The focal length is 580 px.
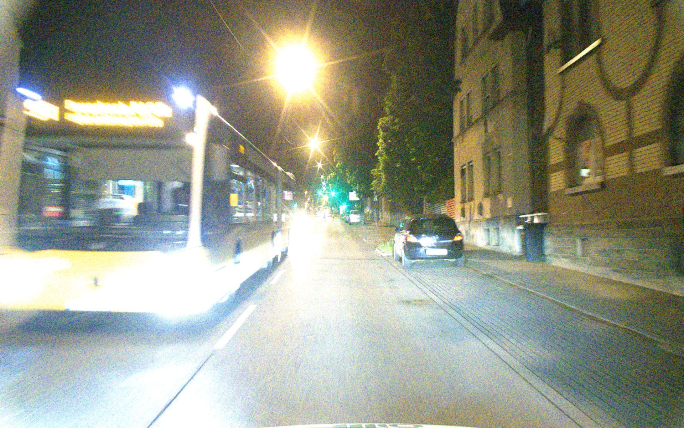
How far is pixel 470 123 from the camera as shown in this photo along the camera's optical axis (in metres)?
25.5

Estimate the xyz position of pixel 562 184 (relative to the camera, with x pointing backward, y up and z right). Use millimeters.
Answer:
(-15186, 653, 5670)

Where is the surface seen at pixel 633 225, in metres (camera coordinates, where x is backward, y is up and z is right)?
(-11.50, -0.29, 5.72)

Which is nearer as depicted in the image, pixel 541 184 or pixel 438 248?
pixel 438 248

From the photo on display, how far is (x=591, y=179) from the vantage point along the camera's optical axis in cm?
1403

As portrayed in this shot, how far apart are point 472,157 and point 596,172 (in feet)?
36.1

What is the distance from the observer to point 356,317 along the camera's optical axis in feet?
28.7

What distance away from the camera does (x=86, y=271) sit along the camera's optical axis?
7.44m

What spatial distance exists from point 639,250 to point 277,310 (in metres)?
7.20

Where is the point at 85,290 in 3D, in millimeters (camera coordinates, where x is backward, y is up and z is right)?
(-7428, -986, -3381)

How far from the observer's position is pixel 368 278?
14.0 m

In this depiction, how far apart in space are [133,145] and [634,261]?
9517 millimetres

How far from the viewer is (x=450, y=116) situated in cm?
3129

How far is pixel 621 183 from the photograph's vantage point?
476 inches

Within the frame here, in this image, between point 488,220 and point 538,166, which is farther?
point 488,220

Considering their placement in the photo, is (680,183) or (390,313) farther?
(680,183)

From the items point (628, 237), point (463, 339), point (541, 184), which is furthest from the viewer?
point (541, 184)

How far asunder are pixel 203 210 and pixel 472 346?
12.3ft

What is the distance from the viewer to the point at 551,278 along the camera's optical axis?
41.8ft

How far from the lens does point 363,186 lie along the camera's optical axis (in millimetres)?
53679

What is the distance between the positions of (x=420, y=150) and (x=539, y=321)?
14.1m

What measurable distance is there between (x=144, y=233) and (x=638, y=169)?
934 cm

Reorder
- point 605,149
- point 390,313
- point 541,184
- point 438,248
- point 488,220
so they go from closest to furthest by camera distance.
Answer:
point 390,313 < point 605,149 < point 438,248 < point 541,184 < point 488,220
